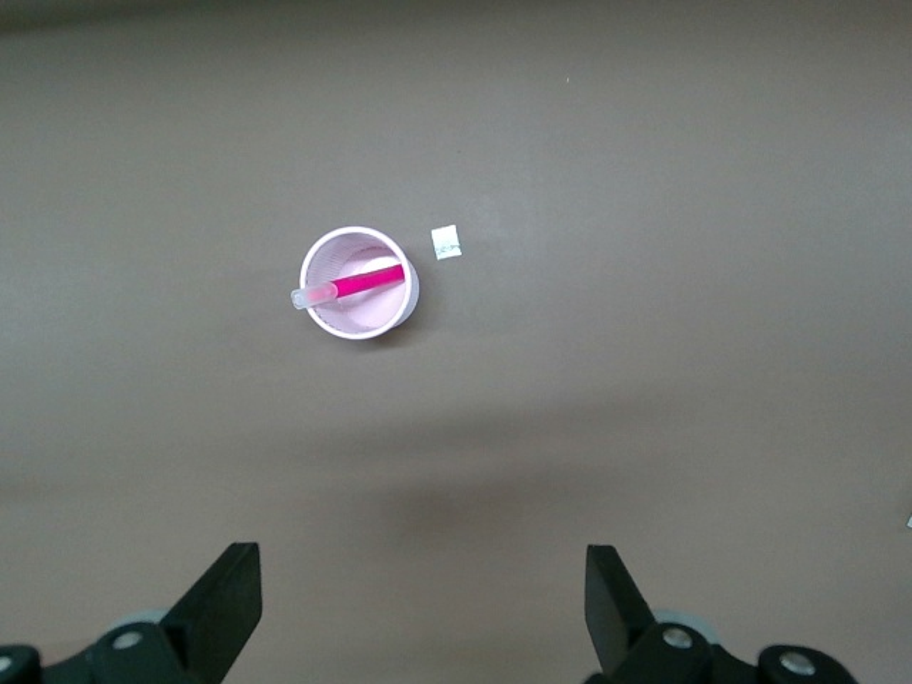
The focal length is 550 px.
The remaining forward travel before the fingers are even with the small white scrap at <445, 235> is 15 in.
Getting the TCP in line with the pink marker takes 4 in to the left and 3 in up.
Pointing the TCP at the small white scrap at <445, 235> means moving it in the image up.
